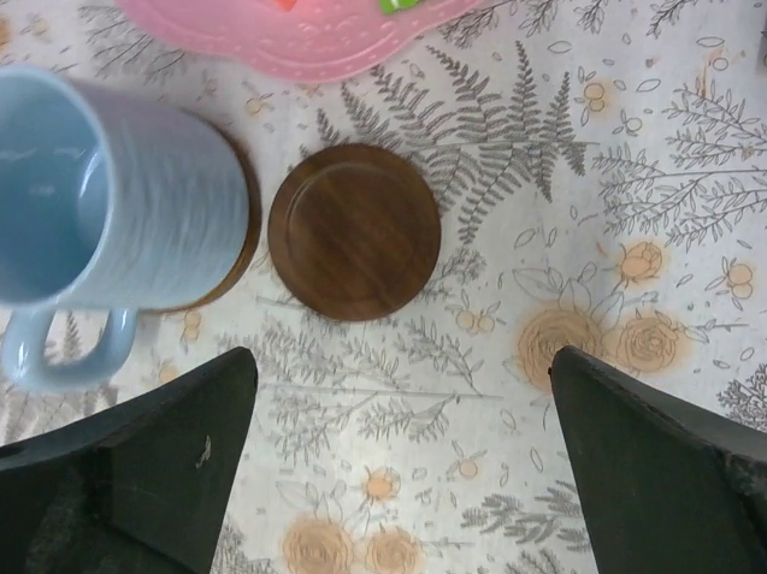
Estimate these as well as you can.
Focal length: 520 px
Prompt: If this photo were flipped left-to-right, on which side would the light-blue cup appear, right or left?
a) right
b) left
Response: a

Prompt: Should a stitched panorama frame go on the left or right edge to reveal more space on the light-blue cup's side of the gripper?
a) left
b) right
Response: a

